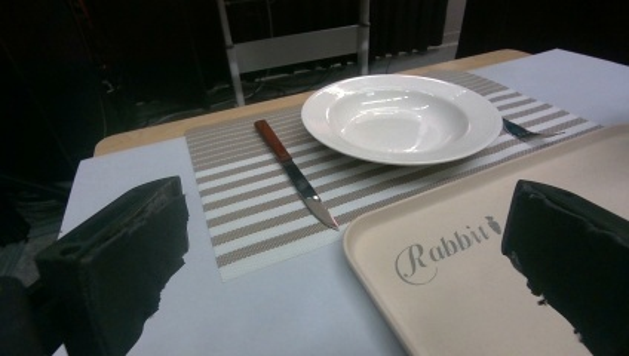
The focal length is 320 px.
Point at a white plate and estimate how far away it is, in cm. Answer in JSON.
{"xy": [405, 120], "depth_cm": 39.6}
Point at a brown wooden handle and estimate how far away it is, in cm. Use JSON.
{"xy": [264, 131], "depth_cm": 38.6}
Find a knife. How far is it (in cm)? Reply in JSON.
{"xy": [309, 196], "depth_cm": 30.0}
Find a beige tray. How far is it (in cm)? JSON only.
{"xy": [459, 307], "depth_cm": 20.5}
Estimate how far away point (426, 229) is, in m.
0.259
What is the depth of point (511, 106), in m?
0.427
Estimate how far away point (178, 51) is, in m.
1.517
